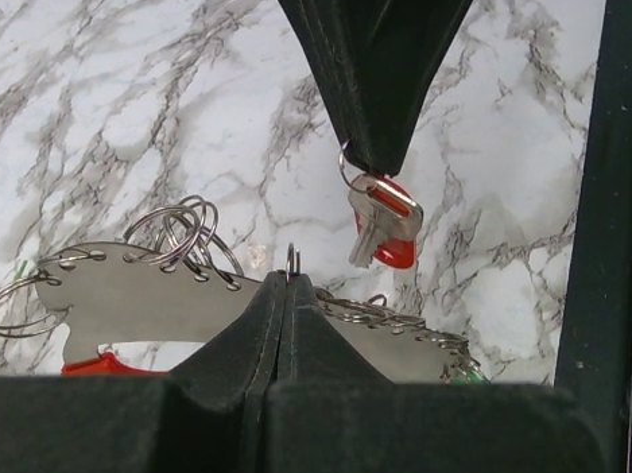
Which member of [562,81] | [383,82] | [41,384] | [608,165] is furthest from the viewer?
[562,81]

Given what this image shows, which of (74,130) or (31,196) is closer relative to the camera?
(31,196)

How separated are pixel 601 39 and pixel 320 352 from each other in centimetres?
42.6

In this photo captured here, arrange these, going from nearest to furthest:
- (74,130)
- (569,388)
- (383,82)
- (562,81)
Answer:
1. (383,82)
2. (569,388)
3. (562,81)
4. (74,130)

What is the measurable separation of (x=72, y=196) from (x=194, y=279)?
273 millimetres

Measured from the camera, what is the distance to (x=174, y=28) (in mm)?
494

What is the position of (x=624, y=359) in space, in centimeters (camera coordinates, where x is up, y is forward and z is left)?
(-6.2, 26.6, -15.5)

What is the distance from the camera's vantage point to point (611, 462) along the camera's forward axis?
0.241 meters

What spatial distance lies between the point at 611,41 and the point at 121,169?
39.0cm

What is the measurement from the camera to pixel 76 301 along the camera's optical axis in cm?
15.2

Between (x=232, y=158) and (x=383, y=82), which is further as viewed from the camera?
(x=232, y=158)

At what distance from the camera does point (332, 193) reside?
13.77 inches

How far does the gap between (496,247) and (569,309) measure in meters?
0.051

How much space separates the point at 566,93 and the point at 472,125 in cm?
7.5

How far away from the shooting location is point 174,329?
0.162 metres

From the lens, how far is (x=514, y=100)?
1.240 ft

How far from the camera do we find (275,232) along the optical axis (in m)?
0.337

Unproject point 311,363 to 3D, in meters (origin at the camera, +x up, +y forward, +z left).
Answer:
(-0.020, 0.085, 0.001)

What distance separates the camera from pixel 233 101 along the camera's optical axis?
1.372 feet

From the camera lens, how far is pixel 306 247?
328 millimetres

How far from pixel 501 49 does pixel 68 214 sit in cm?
35.1

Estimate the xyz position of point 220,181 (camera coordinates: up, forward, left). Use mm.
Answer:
(39, 370, 67)

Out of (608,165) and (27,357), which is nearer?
(27,357)
